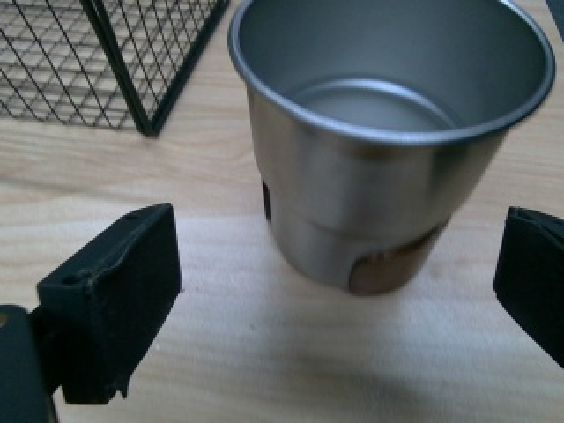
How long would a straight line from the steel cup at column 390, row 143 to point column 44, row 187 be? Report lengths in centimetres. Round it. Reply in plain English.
The straight-line distance between the steel cup at column 390, row 143 and point column 44, row 187 is 16 centimeters.
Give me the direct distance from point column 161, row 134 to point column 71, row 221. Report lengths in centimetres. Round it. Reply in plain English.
Between point column 161, row 134 and point column 71, row 221, the distance is 6 centimeters.
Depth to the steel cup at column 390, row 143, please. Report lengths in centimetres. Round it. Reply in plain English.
The distance between the camera and the steel cup at column 390, row 143 comes out to 7 centimeters.
